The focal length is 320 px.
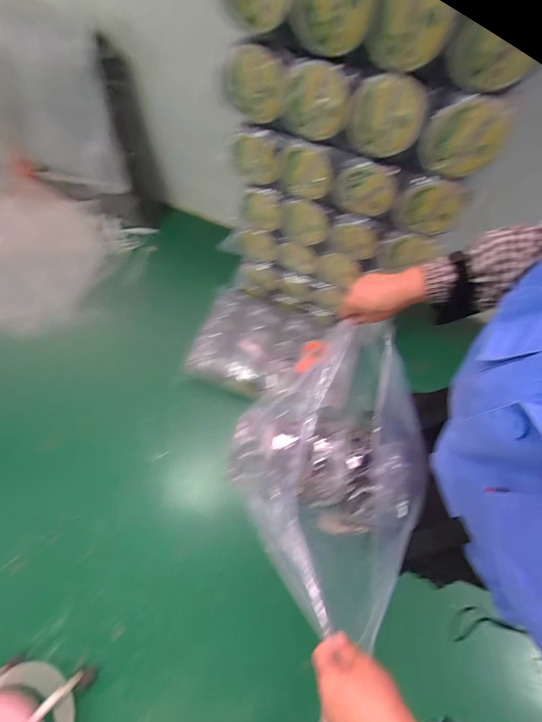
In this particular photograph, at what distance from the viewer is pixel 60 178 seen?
1.589 m

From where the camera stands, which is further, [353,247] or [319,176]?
[353,247]

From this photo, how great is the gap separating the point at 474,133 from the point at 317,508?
84.5 centimetres

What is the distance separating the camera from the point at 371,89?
0.700 meters

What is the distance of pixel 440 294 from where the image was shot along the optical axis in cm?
45.4

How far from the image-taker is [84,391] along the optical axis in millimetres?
1422

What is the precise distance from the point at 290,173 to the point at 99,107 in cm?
97.7

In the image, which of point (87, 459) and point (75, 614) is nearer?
point (75, 614)

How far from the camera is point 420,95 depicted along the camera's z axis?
0.682 m

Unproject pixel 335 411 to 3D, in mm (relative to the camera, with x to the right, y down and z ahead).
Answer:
(248, 192, 1242)

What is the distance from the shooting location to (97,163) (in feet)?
5.014

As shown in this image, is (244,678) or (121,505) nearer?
(244,678)

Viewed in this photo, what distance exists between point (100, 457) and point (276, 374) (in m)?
0.829

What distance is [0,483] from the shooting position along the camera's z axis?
4.149 ft

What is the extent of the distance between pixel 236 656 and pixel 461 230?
5.042 ft

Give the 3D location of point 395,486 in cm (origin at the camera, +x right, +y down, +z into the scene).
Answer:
(24.1, 24.2, 62.7)

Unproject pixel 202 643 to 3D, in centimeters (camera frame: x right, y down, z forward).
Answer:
(-23.5, 96.6, 110.9)

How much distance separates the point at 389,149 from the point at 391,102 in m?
0.098

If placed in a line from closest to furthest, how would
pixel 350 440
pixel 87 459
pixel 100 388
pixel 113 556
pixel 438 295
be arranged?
pixel 438 295
pixel 350 440
pixel 113 556
pixel 87 459
pixel 100 388

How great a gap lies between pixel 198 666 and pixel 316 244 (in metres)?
1.465

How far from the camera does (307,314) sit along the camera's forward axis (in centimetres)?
141.5

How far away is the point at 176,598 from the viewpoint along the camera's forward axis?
1154 mm

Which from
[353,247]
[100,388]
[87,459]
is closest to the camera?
[353,247]
